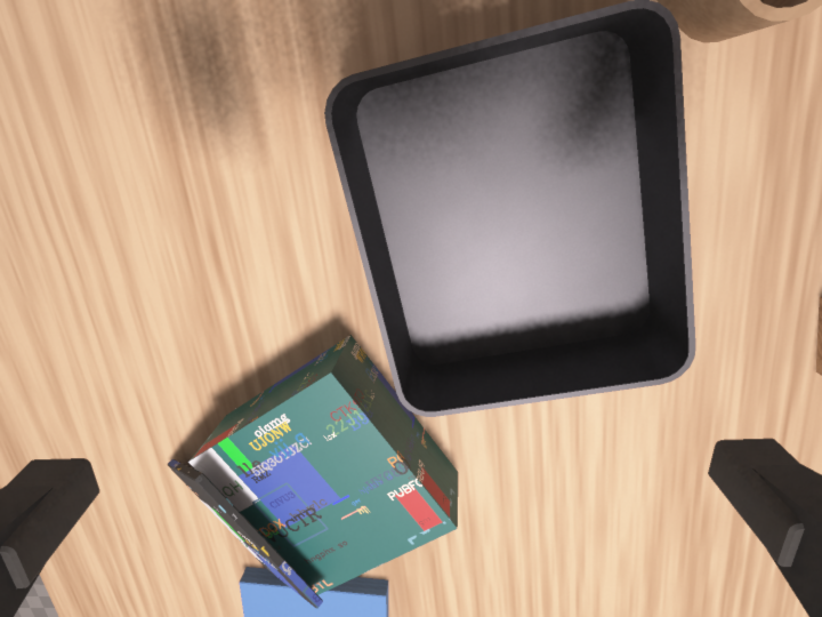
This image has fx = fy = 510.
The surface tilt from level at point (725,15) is 90°.
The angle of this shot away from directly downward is 21°.
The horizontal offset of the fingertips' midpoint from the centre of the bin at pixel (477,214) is 0.03 meters.
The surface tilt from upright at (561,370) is 0°.
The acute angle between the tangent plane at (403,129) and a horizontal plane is 0°.
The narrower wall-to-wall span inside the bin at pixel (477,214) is 0.10 meters.
